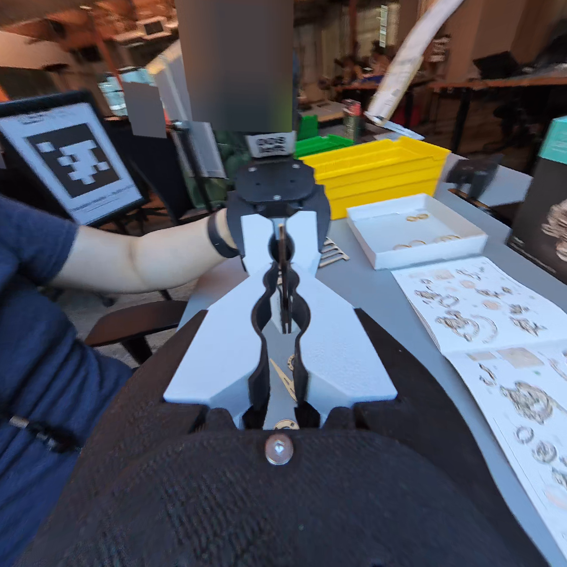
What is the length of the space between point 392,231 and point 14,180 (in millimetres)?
1859

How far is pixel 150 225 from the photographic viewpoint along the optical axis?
278.9cm

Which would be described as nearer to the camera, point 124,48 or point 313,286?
point 313,286

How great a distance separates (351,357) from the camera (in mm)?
75

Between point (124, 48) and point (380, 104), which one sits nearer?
point (380, 104)

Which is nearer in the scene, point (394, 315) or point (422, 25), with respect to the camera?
point (394, 315)

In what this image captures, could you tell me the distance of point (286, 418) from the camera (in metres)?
0.244

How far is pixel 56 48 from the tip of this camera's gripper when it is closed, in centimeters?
768.8

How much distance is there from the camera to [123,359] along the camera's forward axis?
1.308 metres

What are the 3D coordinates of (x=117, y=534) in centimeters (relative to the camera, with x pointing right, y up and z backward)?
(-2.8, -4.2, -4.0)

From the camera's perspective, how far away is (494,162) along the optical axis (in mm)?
498

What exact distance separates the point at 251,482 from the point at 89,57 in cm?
770.1

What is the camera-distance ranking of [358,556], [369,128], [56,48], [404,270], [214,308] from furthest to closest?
[56,48], [369,128], [404,270], [214,308], [358,556]

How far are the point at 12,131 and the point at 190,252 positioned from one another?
596mm

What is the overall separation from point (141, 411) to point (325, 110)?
2.279 metres

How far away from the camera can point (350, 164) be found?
655 millimetres

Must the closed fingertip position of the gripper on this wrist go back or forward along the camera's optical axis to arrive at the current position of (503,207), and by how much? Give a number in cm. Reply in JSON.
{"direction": "forward", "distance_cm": 31.1}

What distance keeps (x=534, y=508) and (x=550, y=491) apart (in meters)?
0.018

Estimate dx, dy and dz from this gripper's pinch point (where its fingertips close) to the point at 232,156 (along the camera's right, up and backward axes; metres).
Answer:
(-0.196, 0.483, -0.775)

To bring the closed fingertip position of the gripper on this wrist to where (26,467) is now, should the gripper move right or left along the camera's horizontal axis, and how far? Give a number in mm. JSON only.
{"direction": "left", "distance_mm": 248}

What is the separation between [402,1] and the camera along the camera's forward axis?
449.1cm

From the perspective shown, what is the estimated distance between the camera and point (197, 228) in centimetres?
34.4

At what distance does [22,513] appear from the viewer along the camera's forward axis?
0.221 meters

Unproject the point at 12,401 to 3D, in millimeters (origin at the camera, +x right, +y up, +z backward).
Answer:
(-281, -122, -246)

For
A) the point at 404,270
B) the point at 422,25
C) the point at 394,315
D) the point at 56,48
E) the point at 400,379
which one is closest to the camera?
the point at 400,379

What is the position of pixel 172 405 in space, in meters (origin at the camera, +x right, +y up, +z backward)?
(-0.029, -0.032, -0.062)

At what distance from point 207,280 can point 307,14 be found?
283.02 inches
